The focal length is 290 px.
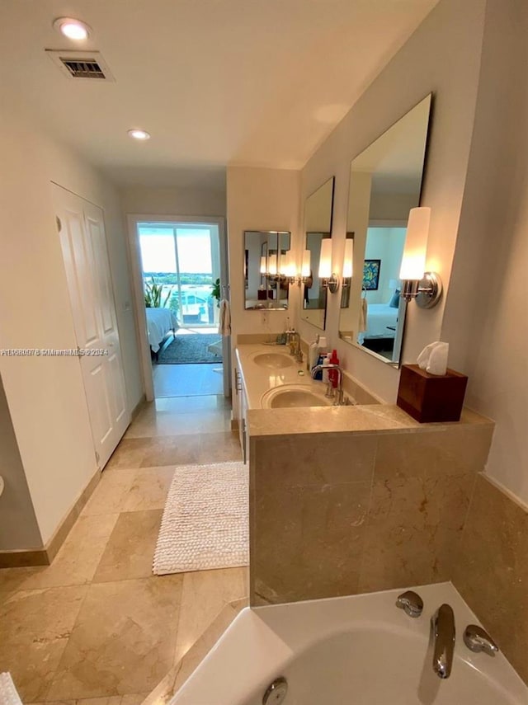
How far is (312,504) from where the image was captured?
37.6 inches

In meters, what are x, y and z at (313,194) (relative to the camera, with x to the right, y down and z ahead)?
(0.36, -1.17, 2.14)

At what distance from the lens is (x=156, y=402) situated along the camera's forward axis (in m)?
3.68

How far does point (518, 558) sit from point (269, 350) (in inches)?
77.4

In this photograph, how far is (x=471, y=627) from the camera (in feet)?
3.12

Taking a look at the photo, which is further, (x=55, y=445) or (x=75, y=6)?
(x=55, y=445)

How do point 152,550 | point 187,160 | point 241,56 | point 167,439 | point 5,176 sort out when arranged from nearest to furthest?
point 241,56 → point 5,176 → point 152,550 → point 187,160 → point 167,439

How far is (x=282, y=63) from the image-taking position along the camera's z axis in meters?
1.20

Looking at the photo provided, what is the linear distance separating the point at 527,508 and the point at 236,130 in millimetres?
2263

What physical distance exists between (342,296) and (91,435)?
210cm

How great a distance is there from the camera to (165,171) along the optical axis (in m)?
2.56

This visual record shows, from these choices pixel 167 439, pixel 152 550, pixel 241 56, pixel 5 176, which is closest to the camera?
pixel 241 56

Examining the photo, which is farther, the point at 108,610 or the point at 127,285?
the point at 127,285

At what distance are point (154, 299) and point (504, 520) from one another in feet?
22.8

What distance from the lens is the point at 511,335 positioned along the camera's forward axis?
862mm

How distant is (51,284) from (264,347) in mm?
1618

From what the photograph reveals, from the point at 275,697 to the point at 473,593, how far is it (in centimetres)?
73

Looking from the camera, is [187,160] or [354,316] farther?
[187,160]

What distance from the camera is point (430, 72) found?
966 millimetres

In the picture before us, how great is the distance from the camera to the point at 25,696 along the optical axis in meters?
1.13

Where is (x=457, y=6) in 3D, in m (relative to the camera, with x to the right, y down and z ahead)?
(0.57, -1.02, 0.85)

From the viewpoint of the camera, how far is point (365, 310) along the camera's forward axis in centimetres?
144

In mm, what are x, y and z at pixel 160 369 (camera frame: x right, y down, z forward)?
(-1737, 291, 4863)
